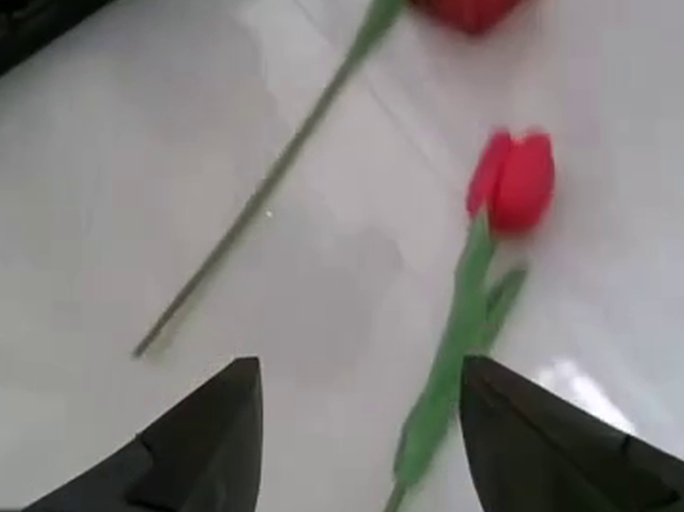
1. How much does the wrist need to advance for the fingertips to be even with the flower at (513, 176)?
5.9 in
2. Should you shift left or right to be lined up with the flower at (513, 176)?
Right
